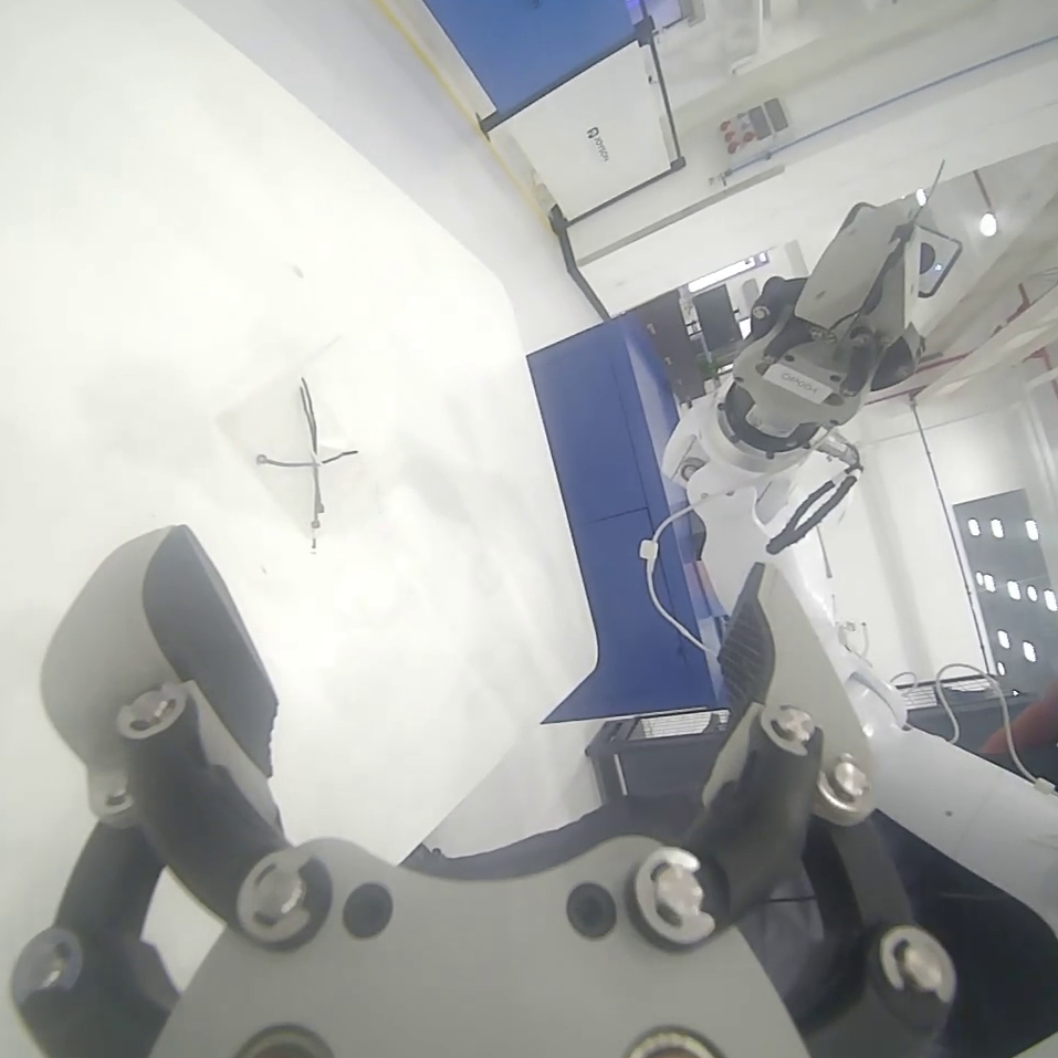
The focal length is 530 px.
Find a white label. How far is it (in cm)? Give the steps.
Location: (783, 375)
Edge pixels: (768, 369), (826, 396)
Span in the image = sqrt((826 - 768)^2 + (396 - 369)^2) = 64 px
Actual span ≈ 3.5 cm
Distance = focal length * actual span / span in the image = 530 * 3.5 / 64 = 29.0 cm
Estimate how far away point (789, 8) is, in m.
3.74
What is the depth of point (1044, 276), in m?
4.80
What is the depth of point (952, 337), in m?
5.49
